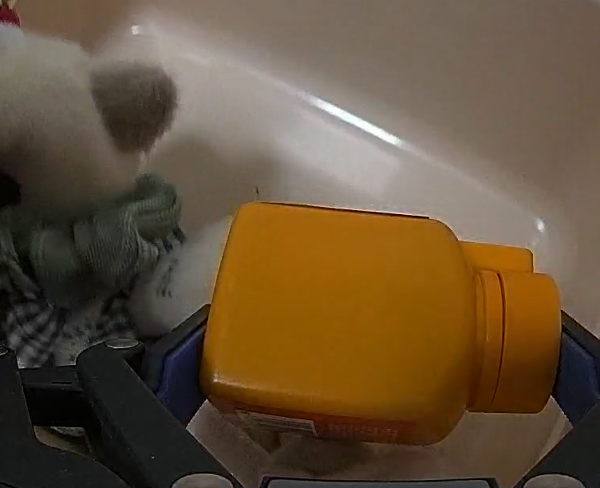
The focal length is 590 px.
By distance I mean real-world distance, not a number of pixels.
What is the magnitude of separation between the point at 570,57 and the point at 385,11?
0.243 ft

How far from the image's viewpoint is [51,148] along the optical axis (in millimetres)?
165

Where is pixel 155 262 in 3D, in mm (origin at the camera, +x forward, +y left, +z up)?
(197, 49, -7)

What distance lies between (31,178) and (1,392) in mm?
107

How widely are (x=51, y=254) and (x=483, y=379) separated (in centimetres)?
14.0

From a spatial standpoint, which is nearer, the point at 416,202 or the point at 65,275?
the point at 65,275

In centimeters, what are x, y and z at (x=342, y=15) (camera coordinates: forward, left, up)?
(22.9, -1.6, 9.3)

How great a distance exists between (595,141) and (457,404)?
134 mm

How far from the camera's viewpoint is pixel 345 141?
26.6cm

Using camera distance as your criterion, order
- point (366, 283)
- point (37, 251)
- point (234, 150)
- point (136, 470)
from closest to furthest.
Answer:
point (136, 470)
point (366, 283)
point (37, 251)
point (234, 150)

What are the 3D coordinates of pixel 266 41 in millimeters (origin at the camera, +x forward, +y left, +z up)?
(267, 18, 94)

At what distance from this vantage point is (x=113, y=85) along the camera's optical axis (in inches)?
7.00

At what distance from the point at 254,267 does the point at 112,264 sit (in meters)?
0.089

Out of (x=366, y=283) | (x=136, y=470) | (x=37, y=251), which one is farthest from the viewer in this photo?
(x=37, y=251)

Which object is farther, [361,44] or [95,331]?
[361,44]

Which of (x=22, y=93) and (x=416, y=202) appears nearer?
(x=22, y=93)

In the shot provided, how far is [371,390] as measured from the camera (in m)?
0.106

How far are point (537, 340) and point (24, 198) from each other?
15.5 cm

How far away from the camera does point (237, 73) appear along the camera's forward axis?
0.282 meters

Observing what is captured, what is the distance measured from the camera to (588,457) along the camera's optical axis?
6.2 centimetres

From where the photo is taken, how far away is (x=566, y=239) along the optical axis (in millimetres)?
227

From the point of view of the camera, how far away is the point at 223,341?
112 mm

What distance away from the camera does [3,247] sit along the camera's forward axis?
17.9 centimetres
